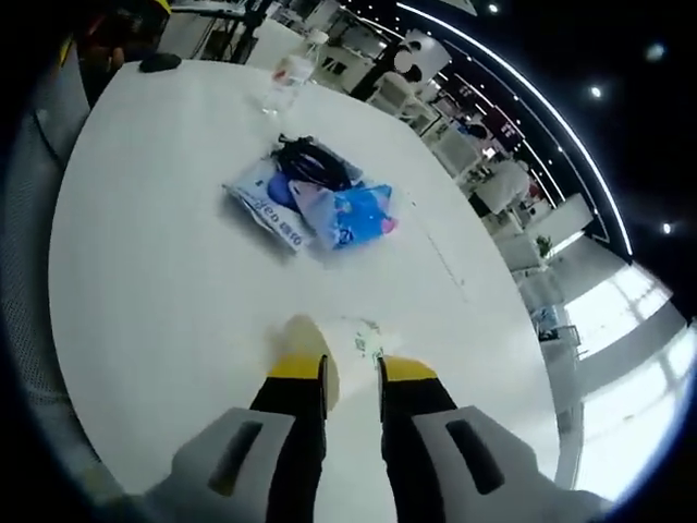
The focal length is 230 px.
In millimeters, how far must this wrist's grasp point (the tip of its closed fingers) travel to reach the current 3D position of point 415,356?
168

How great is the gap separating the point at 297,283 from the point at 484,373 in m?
0.379

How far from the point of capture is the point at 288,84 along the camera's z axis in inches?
11.45

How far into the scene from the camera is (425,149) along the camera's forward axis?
89.5cm

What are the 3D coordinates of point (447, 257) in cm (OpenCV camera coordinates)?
(19.9, 0.1, 45.7)

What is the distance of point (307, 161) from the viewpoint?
297mm

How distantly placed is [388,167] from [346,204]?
31.5cm

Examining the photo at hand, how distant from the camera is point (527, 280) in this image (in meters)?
1.801

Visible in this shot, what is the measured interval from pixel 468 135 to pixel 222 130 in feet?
9.102

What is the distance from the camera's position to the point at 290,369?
8.6cm

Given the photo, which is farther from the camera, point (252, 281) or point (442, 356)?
point (442, 356)

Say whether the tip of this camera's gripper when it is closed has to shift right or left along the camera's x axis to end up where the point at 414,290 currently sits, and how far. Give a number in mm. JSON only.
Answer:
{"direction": "right", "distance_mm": 81}

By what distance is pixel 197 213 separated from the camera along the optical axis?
0.184 m

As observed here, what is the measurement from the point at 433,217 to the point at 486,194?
2.255m

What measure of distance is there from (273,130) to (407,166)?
40.7 cm

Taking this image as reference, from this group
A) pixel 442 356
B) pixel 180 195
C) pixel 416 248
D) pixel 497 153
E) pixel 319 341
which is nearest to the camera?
pixel 319 341

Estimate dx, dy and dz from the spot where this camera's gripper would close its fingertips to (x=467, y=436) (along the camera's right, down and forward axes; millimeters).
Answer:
(22, -3, -83)

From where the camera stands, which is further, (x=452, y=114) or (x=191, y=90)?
(x=452, y=114)

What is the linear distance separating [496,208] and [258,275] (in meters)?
2.744

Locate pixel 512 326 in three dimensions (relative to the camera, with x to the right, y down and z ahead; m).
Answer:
(0.487, 0.210, 0.554)

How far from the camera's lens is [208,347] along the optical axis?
14.0 centimetres

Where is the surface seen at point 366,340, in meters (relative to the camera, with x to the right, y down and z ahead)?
(0.010, 0.061, 0.161)

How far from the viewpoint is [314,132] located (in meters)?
0.393

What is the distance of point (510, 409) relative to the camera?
0.347 metres

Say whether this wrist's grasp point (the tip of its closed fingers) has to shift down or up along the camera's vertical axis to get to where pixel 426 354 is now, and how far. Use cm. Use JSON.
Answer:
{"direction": "down", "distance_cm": 7.4}

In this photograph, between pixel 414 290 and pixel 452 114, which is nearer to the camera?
pixel 414 290

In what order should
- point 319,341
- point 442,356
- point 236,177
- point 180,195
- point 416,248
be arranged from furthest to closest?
point 416,248
point 442,356
point 236,177
point 180,195
point 319,341
